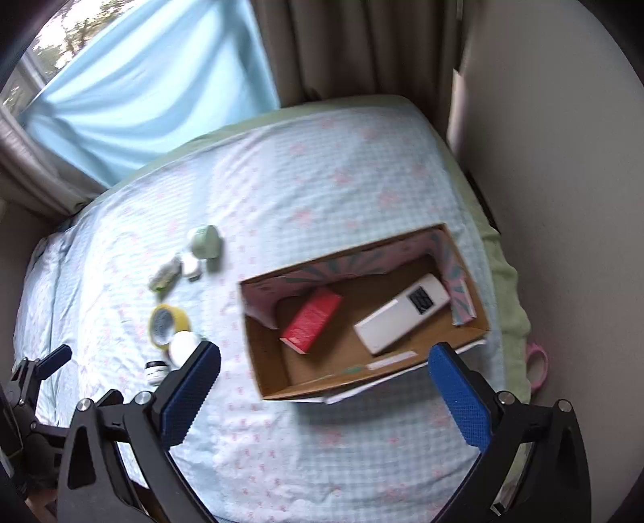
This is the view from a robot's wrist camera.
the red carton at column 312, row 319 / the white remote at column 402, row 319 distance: 14.3 cm.
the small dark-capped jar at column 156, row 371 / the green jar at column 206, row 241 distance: 29.1 cm.
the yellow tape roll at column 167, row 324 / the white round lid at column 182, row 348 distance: 12.2 cm.
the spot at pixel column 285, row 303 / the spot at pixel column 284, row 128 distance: 47.4 cm.
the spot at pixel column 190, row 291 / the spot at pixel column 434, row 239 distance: 49.0 cm.
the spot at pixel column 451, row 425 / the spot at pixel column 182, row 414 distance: 41.0 cm.
